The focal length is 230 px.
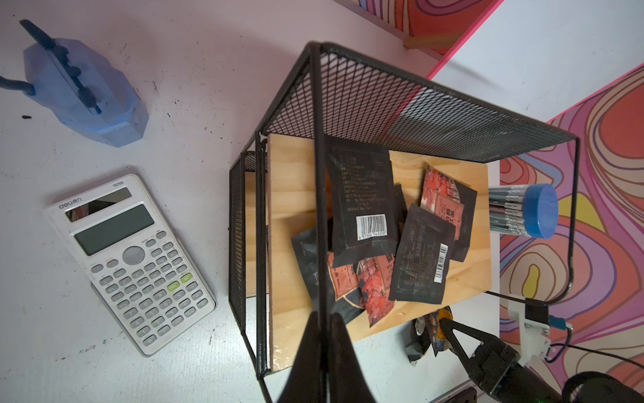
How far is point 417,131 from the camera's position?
170mm

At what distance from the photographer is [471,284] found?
0.881 ft

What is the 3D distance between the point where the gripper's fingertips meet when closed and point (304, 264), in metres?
0.07

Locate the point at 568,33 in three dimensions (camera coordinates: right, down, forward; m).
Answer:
(0.241, -0.149, 0.217)

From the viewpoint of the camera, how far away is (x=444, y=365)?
500 mm

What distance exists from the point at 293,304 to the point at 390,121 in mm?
139

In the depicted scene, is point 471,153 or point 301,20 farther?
point 301,20

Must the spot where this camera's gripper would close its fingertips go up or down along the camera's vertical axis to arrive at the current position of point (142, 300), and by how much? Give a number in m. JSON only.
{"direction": "down", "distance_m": 0.052}

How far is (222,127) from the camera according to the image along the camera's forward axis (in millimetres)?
298

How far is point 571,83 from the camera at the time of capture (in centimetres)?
28.3

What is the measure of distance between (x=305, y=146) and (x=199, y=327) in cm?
24.9

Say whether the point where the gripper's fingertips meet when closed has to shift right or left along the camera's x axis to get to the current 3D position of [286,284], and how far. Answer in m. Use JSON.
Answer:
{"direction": "left", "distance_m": 0.024}

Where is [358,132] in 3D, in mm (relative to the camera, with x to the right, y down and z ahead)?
(29, -46, 166)

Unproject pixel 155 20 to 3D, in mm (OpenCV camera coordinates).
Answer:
(-193, -196, 264)

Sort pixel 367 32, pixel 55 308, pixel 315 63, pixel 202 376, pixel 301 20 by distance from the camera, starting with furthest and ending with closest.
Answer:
1. pixel 367 32
2. pixel 301 20
3. pixel 202 376
4. pixel 55 308
5. pixel 315 63

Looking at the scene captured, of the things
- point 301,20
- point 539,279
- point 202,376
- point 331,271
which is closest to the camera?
point 331,271

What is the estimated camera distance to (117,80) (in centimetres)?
20.5

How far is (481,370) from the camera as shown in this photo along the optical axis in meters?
0.32

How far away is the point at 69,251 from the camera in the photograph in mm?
222

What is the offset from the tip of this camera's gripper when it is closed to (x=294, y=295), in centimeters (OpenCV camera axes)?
(-1.8, 1.6, 7.1)

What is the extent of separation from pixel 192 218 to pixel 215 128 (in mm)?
111

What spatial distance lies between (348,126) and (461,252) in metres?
0.20

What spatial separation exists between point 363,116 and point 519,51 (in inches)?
8.96

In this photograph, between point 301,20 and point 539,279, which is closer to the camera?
point 301,20

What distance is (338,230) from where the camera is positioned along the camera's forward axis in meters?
0.16

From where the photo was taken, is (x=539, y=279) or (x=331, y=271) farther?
(x=539, y=279)

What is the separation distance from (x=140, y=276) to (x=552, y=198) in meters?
0.52
